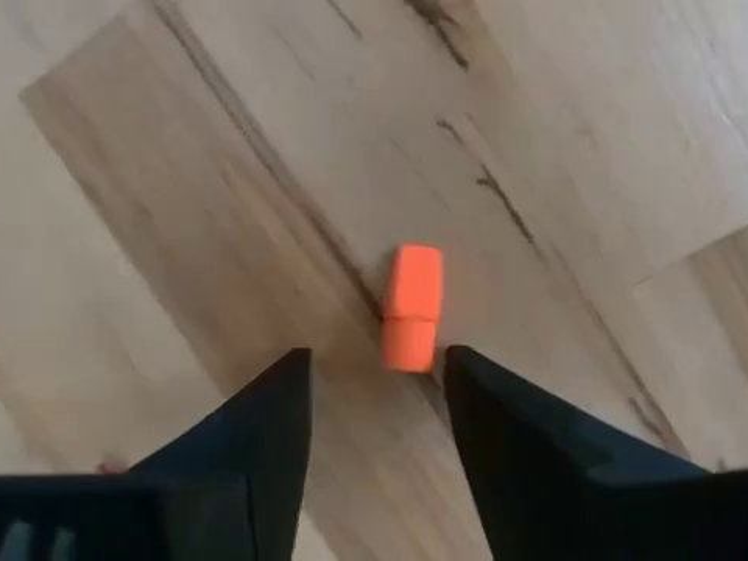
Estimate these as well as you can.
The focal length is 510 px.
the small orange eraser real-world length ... 2.6 centimeters.
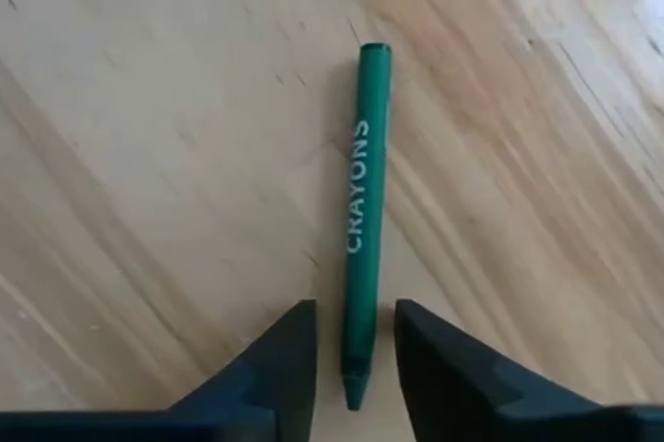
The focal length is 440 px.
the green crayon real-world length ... 8.3 centimeters.
